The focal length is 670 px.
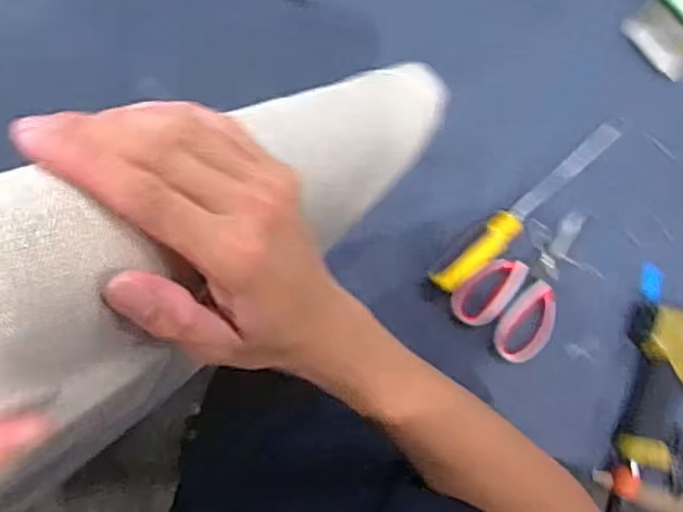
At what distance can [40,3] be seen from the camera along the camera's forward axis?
821 millimetres

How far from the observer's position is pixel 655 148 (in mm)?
763

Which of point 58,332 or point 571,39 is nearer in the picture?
point 58,332

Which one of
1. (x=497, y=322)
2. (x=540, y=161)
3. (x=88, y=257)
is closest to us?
(x=88, y=257)

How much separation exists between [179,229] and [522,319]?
55.0cm

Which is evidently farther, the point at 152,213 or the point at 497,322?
the point at 497,322

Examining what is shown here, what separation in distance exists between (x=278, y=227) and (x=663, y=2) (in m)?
0.692

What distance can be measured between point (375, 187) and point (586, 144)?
1.326ft

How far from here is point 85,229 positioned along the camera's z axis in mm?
251

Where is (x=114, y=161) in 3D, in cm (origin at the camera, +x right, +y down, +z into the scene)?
(-8.2, -3.4, 25.7)

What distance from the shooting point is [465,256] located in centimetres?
72.7

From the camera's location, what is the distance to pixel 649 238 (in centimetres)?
75.1

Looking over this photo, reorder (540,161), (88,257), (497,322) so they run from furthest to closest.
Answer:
(540,161), (497,322), (88,257)

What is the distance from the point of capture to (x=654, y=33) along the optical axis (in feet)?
2.552

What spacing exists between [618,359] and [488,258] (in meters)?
0.183

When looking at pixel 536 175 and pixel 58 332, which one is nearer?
pixel 58 332

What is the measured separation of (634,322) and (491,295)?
0.161 m

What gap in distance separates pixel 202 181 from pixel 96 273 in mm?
54

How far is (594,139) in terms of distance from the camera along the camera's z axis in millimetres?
789

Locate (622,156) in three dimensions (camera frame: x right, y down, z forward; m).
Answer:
(0.330, -0.116, 0.773)

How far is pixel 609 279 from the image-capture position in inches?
28.88

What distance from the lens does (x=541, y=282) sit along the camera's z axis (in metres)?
0.745

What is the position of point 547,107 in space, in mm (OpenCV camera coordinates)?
(254, -181, 822)
